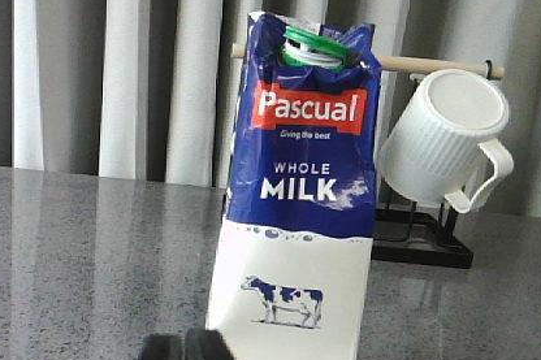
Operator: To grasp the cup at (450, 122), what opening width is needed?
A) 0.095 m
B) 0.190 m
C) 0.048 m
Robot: A
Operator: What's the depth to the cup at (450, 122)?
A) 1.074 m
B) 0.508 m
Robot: B
